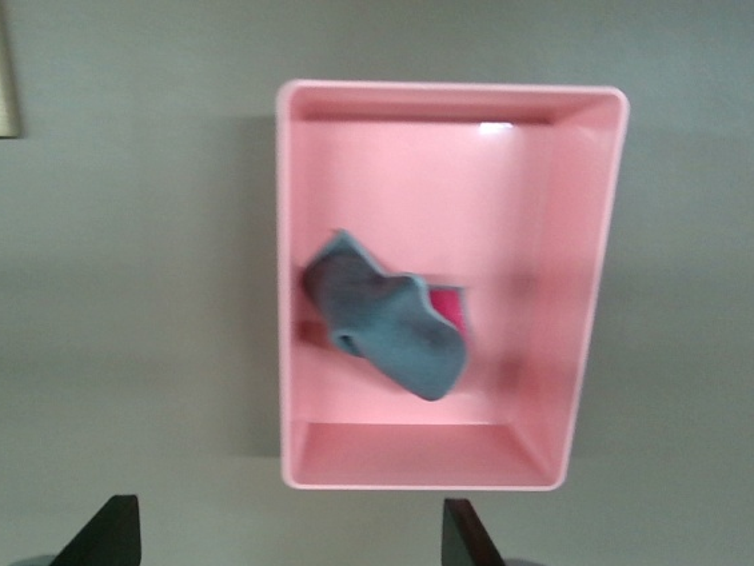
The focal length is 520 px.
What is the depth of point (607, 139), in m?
0.37
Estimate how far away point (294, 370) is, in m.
0.46
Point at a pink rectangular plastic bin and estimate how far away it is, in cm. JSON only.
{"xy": [477, 187], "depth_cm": 46.8}
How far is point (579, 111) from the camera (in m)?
0.41
